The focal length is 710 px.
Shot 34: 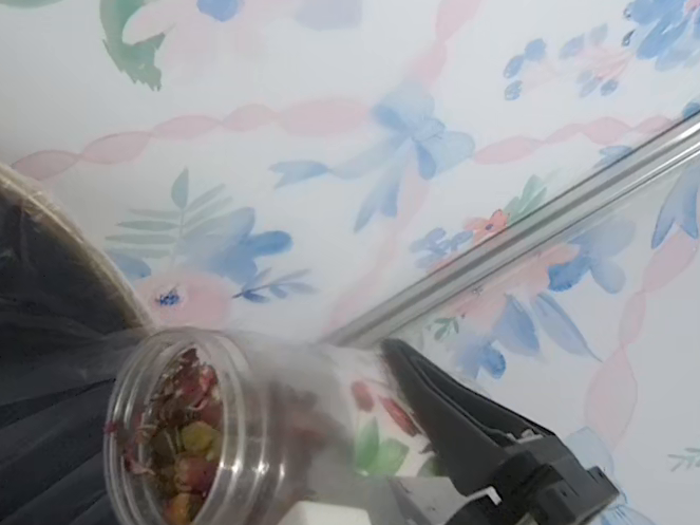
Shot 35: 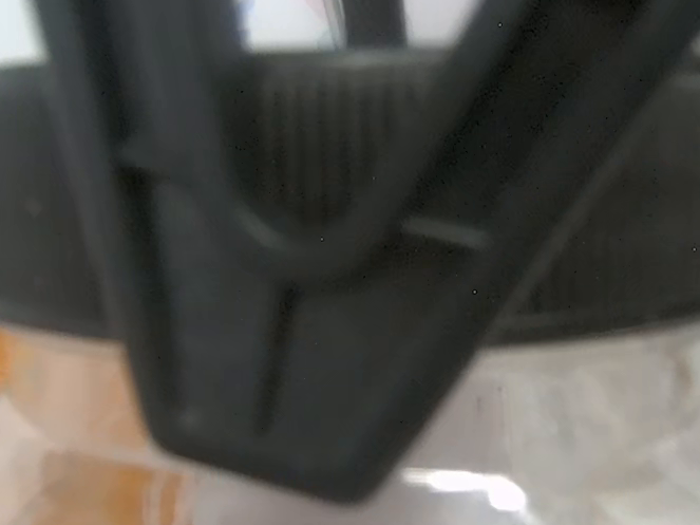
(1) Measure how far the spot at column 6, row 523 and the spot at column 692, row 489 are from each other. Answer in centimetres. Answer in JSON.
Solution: {"result_cm": 6.8}
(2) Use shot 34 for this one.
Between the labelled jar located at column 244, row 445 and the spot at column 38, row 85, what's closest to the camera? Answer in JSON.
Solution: {"result": "labelled jar located at column 244, row 445"}
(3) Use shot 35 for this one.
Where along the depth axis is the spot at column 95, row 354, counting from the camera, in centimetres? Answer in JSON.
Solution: {"result_cm": 7.1}
